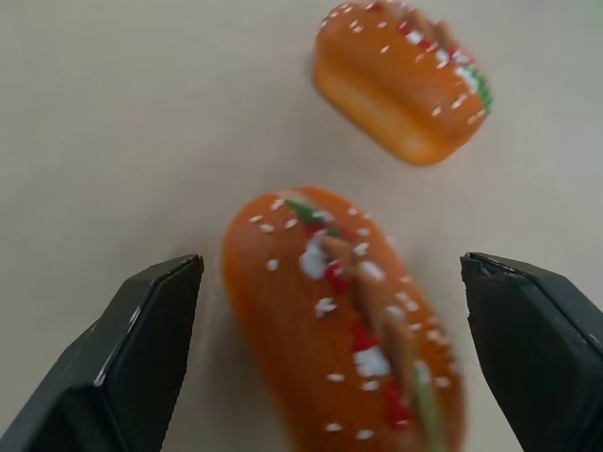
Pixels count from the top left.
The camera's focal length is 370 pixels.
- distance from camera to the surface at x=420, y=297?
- I'd estimate 3.9 inches.
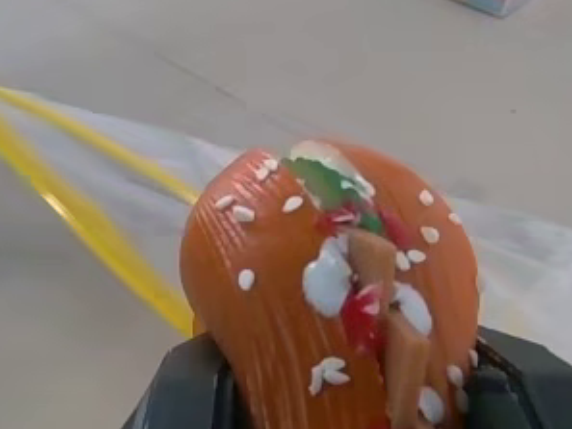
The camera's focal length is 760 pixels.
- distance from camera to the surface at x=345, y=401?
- I'd estimate 2.6 inches.
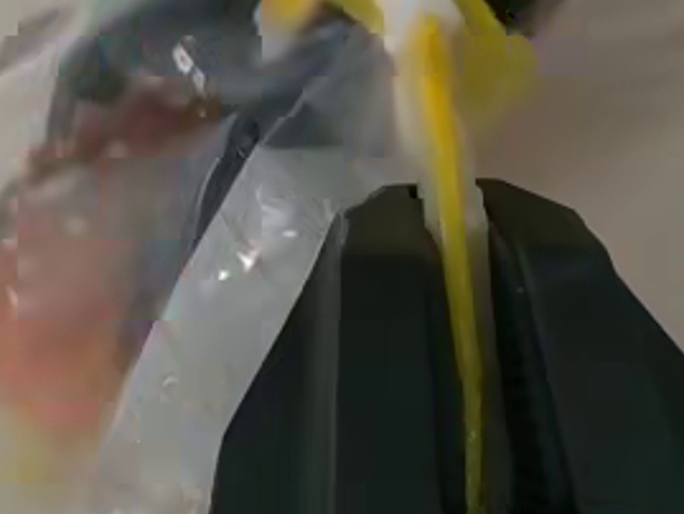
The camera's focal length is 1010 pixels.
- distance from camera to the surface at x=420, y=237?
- I'd estimate 3.1 inches.
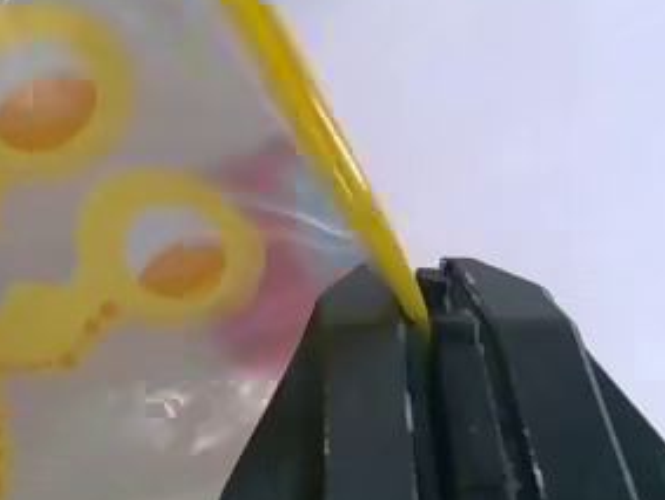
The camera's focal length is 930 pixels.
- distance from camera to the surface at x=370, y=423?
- I'd estimate 2.7 inches.
